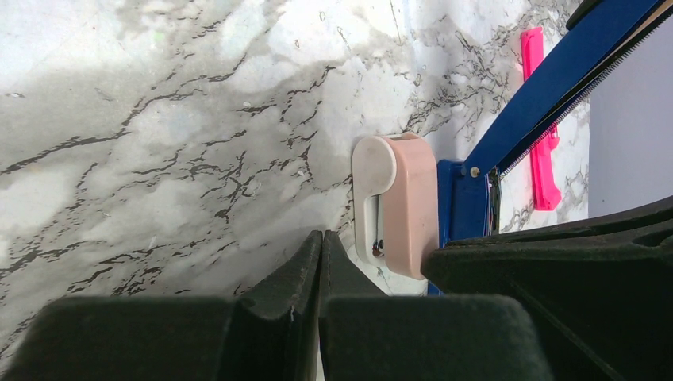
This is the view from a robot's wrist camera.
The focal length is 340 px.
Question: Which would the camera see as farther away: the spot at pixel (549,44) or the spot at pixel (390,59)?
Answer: spot at pixel (549,44)

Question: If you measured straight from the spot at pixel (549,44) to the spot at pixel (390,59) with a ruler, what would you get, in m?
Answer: 0.227

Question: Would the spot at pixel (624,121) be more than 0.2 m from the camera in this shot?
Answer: yes

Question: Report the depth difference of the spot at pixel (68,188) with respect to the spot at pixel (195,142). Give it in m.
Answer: -0.021

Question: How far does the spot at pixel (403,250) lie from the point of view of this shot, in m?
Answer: 0.150

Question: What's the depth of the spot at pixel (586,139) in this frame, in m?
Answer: 0.419

